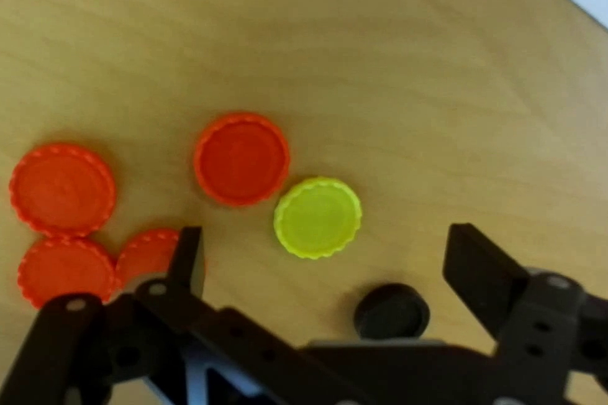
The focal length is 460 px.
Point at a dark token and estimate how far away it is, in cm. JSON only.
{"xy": [391, 312], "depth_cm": 18.6}
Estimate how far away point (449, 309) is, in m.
0.199
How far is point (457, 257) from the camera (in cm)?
15.2
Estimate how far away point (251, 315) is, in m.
0.182
